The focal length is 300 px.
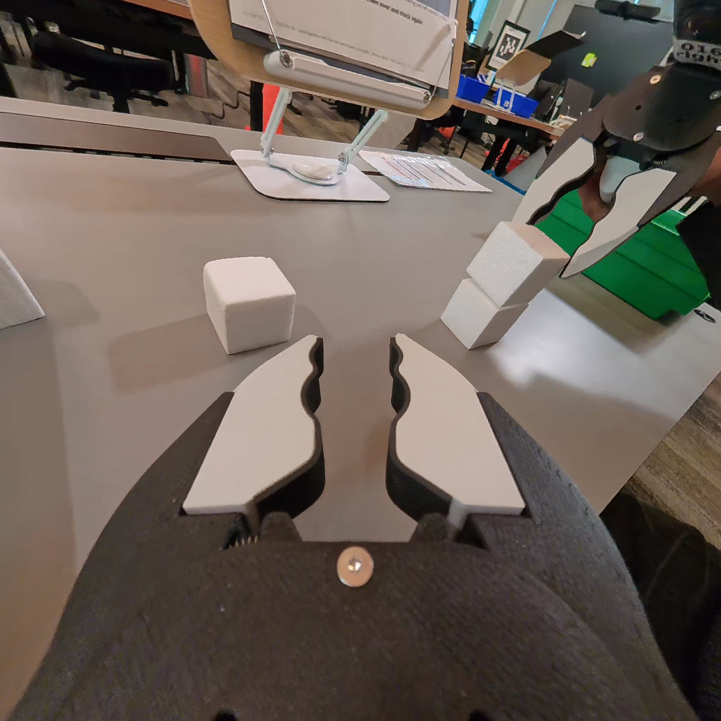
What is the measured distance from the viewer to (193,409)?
187mm

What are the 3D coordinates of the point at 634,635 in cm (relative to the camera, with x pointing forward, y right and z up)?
(4.6, 4.1, -4.2)

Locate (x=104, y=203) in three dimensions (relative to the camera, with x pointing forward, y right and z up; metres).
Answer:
(0.306, -0.259, 0.158)

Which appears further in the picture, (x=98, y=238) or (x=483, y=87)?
(x=483, y=87)

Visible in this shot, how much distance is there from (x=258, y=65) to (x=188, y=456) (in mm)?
400

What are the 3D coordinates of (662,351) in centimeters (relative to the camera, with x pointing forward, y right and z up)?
(39.3, 39.2, 1.2)

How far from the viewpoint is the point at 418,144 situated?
7.776 feet

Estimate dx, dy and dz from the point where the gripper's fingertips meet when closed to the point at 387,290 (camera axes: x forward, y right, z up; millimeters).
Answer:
(186, 31, 67)

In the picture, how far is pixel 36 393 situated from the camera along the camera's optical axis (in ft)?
0.560

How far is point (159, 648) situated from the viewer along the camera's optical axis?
41 millimetres

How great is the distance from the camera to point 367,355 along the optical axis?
0.256 m

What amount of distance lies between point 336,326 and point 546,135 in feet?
11.494

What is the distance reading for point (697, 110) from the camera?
21.1 centimetres

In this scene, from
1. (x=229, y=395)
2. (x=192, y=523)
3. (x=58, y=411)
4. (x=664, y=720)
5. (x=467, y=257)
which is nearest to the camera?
(x=664, y=720)

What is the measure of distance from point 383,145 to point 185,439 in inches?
120.99

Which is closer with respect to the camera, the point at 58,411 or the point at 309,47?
the point at 58,411

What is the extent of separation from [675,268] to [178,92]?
170.13 inches

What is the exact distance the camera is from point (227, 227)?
334 mm

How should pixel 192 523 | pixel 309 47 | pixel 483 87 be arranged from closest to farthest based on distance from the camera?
pixel 192 523, pixel 309 47, pixel 483 87

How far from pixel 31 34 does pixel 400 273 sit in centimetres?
434.9

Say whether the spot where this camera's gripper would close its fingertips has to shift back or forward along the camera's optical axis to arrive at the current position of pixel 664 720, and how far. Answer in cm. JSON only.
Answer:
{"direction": "back", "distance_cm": 10.6}

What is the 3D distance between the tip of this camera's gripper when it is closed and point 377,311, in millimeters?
161

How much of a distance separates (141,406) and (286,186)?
381 millimetres

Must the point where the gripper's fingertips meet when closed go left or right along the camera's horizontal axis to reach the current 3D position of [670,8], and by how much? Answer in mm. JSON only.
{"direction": "right", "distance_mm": 4481}

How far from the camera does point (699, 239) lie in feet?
0.988

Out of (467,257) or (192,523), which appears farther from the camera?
(467,257)

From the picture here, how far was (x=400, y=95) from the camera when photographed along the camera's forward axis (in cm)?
37.0
